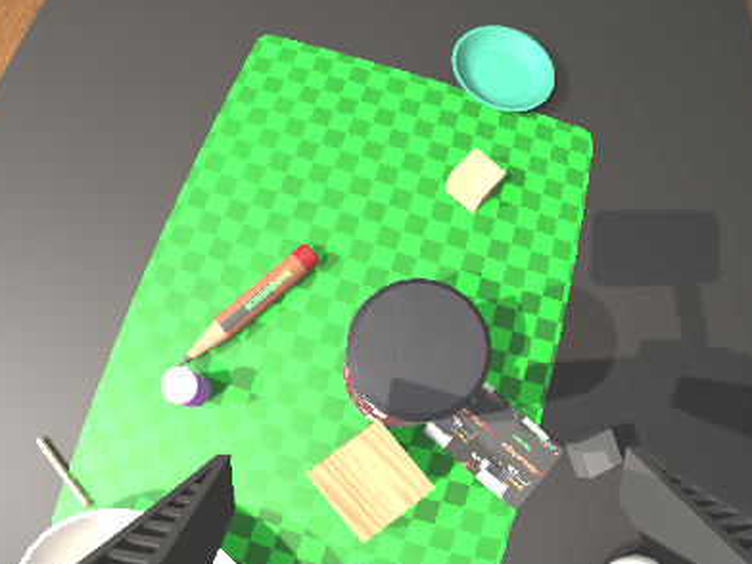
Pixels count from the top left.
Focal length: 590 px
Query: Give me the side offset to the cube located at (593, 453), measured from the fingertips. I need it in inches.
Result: 5.0 inches right
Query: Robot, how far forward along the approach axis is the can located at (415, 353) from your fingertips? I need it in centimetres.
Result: Approx. 13.7 centimetres
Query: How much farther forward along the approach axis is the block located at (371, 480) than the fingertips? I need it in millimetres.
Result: Approx. 159 millimetres
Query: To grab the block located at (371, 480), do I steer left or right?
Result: Left
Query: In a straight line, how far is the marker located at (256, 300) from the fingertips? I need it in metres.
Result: Approx. 0.253 metres
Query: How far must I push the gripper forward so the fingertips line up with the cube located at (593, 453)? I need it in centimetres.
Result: Approx. 19.8 centimetres
